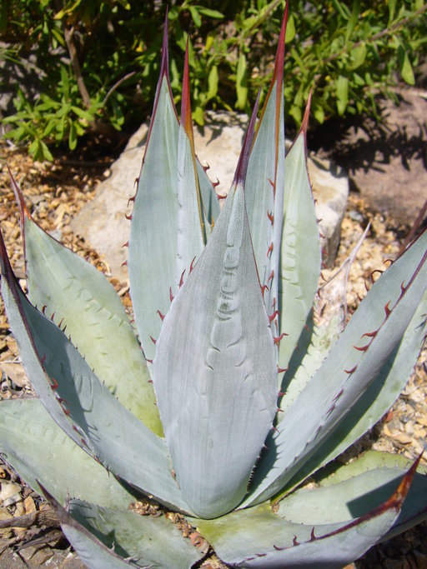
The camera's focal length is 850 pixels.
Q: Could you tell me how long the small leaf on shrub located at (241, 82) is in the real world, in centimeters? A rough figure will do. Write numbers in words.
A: seven centimetres
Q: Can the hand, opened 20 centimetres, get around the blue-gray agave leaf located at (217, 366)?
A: yes
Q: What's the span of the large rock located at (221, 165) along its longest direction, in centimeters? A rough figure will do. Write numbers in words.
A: thirty-six centimetres
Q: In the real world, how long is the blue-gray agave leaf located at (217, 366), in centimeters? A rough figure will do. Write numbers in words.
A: thirty-five centimetres
